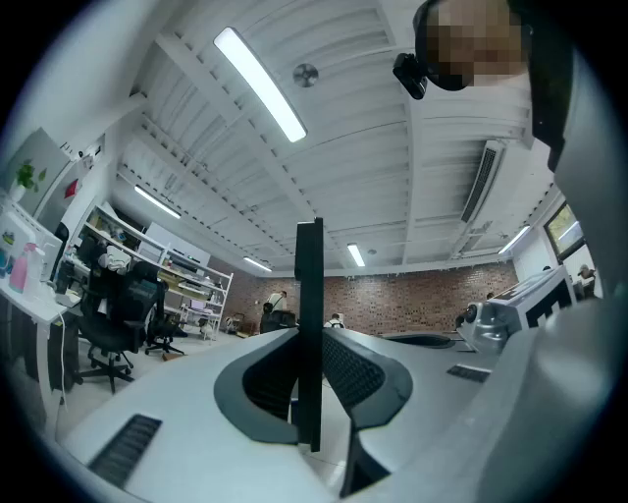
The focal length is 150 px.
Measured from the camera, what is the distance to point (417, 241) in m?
2.64

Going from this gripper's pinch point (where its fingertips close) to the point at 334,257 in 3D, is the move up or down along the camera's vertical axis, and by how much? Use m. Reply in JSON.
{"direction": "down", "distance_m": 0.208}

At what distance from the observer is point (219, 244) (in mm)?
3882

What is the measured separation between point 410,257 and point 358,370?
409.2 cm

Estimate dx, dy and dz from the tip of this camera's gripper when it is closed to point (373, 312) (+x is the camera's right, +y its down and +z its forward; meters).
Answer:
(1.451, 1.541, 3.227)

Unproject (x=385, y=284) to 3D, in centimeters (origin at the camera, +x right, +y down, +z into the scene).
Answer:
(183.4, 93.2, 355.5)

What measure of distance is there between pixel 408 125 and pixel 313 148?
1089 mm

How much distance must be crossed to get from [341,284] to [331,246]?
4.537ft

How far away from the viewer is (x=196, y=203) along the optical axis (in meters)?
2.65

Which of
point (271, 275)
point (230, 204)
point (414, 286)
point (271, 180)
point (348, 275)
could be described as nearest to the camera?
point (271, 180)

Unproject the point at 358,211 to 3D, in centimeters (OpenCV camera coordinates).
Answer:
(76.9, -63.8, 246.3)

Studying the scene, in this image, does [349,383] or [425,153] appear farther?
[425,153]

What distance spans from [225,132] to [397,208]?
2.77 m

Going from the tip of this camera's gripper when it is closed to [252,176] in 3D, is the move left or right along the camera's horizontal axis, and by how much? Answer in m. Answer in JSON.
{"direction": "left", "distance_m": 0.945}

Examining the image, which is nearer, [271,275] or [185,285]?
[185,285]

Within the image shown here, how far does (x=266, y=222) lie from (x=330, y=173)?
179.2cm

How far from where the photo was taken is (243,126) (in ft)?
4.18

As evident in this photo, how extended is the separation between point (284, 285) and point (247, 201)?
127.58 inches

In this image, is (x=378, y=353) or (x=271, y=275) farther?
(x=271, y=275)

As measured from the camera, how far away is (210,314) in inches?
110.02

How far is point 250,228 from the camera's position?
3129mm

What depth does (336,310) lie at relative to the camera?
3774mm

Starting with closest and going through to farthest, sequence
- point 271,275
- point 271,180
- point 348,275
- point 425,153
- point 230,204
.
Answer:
point 425,153
point 271,180
point 230,204
point 348,275
point 271,275

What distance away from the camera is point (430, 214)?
219.4 centimetres

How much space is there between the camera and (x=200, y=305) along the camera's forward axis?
8.833 ft

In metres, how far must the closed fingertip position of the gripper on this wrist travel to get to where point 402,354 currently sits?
0.06

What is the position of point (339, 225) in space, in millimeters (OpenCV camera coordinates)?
(487, -454, 2863)
